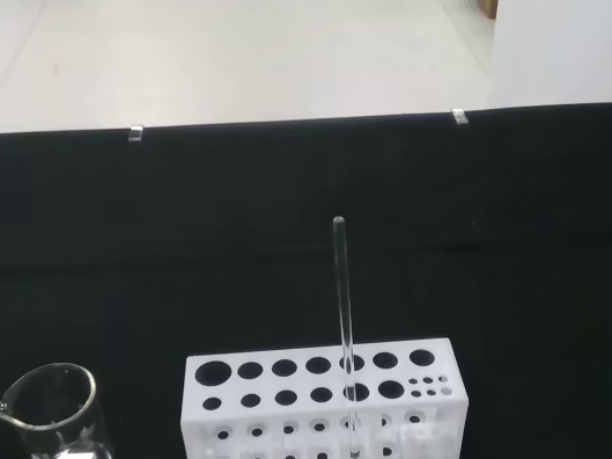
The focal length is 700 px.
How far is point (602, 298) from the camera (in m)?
0.794
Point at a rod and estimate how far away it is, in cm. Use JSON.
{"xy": [339, 223], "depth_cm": 47.7}
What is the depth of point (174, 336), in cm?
74.5
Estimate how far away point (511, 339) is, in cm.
74.3
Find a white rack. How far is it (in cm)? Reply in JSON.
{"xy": [264, 414], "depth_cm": 55.3}
